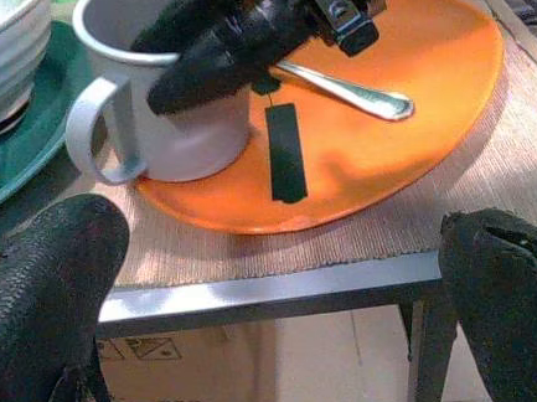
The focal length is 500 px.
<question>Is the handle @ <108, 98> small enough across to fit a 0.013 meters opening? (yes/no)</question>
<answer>no</answer>
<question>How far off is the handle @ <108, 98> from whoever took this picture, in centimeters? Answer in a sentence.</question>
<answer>The estimated depth of the handle @ <108, 98> from the camera is 21.3 centimeters.</answer>
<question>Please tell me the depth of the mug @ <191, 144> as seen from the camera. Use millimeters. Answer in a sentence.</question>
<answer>In camera coordinates, the mug @ <191, 144> has a depth of 240 millimeters.</answer>
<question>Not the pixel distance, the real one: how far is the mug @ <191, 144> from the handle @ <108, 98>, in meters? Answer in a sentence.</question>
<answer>The vector from the mug @ <191, 144> to the handle @ <108, 98> has a length of 0.046 meters.</answer>
